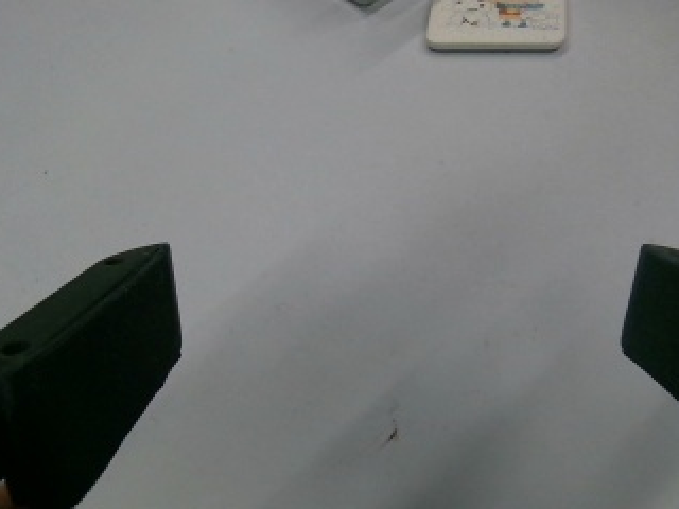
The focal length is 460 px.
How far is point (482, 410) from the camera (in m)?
0.13
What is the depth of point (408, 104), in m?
0.19
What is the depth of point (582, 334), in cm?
13.8
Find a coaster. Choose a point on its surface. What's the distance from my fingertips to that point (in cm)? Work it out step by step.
Where the fingertips would meet: pixel (406, 285), depth ≈ 11.4 cm
Coaster: pixel (472, 24), depth ≈ 19.8 cm
Ahead = object depth − fingertip depth = 19.8 − 11.4 = 8.4 cm
Right of the fingertips ≈ 3.5 cm
Down from the fingertips ≈ -10.7 cm
Total distance = √(ahead² + right² + down²) = √(8.4² + 3.5² + (-10.7)²) = 14.0 cm
